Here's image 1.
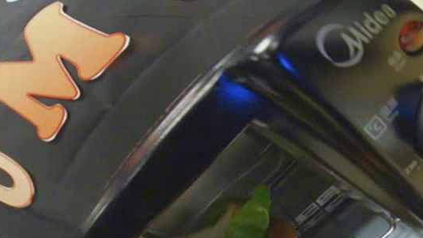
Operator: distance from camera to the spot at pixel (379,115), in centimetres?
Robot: I'd estimate 8.4cm.
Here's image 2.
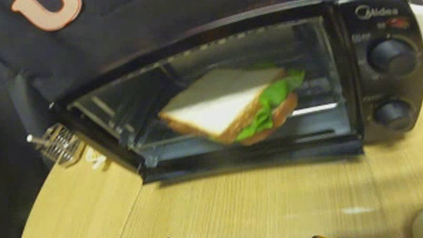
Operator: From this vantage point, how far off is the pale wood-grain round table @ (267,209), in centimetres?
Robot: Maybe 25.6cm.
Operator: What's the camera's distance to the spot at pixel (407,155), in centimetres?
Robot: The spot at pixel (407,155) sits about 21.6cm away.
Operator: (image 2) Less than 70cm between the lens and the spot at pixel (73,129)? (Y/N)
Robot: Y
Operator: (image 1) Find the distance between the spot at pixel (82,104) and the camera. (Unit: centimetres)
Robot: Roughly 52.4cm.
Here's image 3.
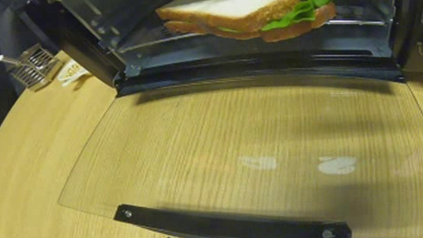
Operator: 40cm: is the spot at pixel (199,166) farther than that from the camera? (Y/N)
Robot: N
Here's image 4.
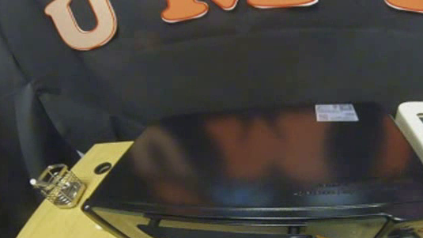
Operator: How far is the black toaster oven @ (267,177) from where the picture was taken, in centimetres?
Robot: The black toaster oven @ (267,177) sits about 24.8cm away.
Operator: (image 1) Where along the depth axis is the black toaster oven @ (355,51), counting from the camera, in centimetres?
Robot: The depth is 7.8cm.
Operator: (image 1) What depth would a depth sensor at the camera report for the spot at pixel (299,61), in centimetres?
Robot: It's roughly 7.8cm from the lens.
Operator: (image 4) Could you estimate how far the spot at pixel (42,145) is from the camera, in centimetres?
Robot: It's roughly 87.7cm from the lens.
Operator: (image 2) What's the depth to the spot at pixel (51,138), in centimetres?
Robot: It's about 59.1cm away.
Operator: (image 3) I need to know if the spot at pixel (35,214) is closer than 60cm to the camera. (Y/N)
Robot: Y
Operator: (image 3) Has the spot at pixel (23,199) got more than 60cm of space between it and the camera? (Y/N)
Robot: N
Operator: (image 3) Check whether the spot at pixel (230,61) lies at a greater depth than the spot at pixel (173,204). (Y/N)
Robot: Y
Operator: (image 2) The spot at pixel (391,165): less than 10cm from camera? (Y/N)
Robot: N
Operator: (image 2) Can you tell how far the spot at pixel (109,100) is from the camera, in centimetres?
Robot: 32.2cm, roughly.
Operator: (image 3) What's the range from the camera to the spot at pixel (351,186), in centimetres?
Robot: That's 16.5cm.
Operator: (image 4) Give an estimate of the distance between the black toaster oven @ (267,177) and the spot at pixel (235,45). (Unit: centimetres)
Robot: It's about 41.6cm.
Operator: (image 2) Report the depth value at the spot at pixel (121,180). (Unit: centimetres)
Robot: Close to 43.0cm.
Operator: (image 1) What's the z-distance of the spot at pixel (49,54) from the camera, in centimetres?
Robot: Depth: 47.9cm.
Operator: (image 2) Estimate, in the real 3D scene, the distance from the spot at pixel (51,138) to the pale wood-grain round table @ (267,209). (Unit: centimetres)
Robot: That's roughly 59.2cm.
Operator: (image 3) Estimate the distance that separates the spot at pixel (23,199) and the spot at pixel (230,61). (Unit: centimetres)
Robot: About 38.0cm, straight-line.
